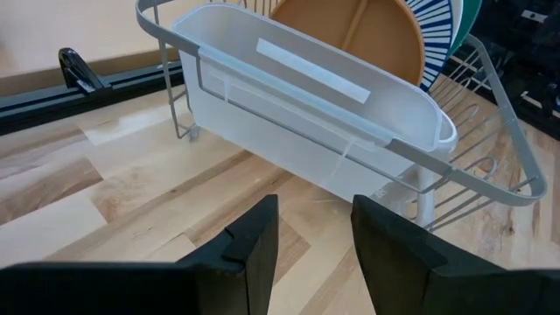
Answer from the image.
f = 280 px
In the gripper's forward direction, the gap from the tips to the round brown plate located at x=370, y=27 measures 0.21 metres.
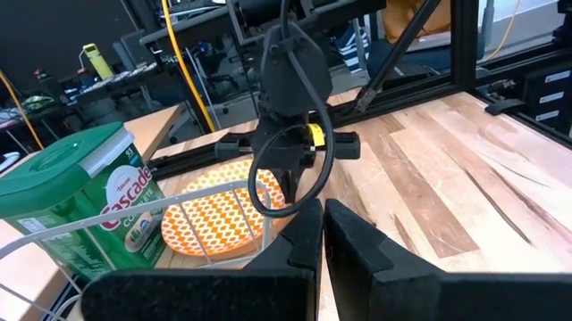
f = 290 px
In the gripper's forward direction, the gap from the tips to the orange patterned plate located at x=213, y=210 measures 0.29 metres.
